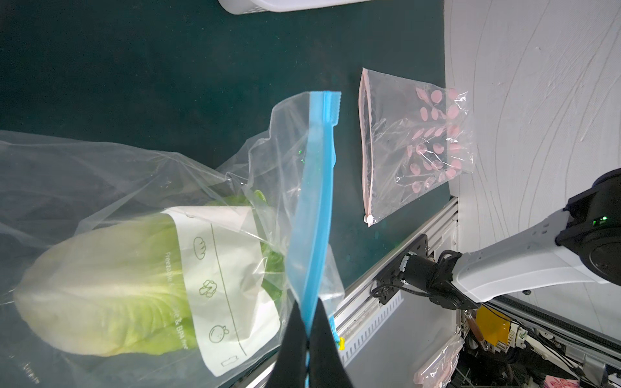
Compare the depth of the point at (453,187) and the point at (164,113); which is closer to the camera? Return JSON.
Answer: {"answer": "point at (164,113)"}
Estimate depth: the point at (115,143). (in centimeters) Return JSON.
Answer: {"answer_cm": 19.1}
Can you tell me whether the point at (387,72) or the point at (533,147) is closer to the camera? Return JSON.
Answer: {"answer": "point at (387,72)"}
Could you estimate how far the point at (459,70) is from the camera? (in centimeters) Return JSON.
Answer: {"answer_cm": 56.8}
